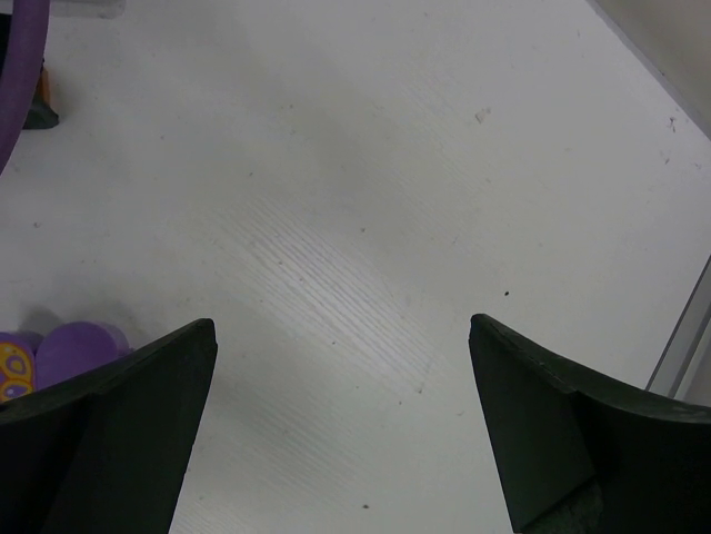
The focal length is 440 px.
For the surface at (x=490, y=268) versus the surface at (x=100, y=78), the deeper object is the surface at (x=490, y=268).
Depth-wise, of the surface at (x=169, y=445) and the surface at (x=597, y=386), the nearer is the surface at (x=597, y=386).
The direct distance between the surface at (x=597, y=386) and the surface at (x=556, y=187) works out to 33.1cm.
